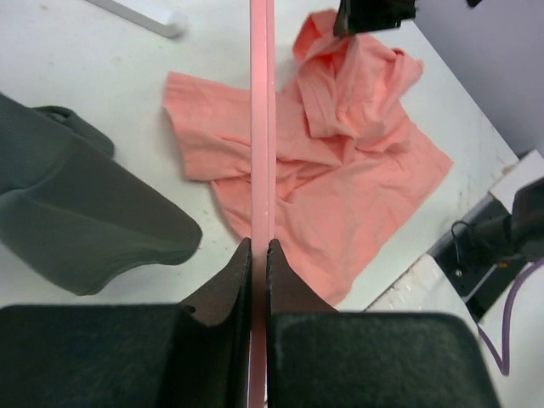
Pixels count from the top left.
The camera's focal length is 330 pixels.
**Is the point at <201, 332> less than 2 cm from the camera?
Options: No | Yes**
No

**In this photo, does the point at <266, 238> lie less than 30 cm from the point the shot was taken from?
Options: Yes | No**
Yes

**How far off is the point at <389, 120> from the point at <201, 332>?
Options: 53.3 cm | 26.7 cm | 106.6 cm | 13.3 cm**
53.3 cm

**Is the point at <19, 297> or the point at <389, 120> the nearer one?
Options: the point at <389, 120> | the point at <19, 297>**
the point at <19, 297>

**Under 100 cm from the camera, the point at <478, 287>?
Options: No | Yes**
Yes

**I'd like the distance from the camera to the point at <353, 84>.
Options: 46.4 cm | 25.0 cm**
46.4 cm

**In this picture, how far from the camera is the point at <404, 118>?
Options: 55.1 cm | 36.6 cm**
55.1 cm

